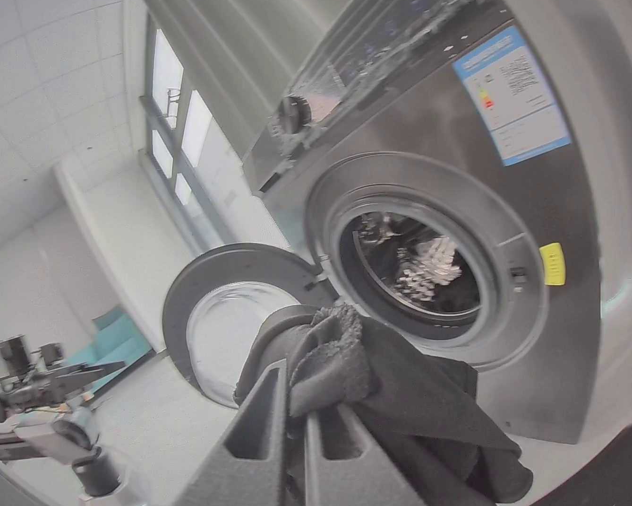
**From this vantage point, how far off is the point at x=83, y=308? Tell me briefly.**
It's 2.70 m away.

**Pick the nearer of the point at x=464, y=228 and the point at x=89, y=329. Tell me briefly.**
The point at x=464, y=228 is closest.

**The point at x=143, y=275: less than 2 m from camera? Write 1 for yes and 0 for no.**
0

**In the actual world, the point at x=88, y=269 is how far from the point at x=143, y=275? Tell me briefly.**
About 0.98 m, straight-line.

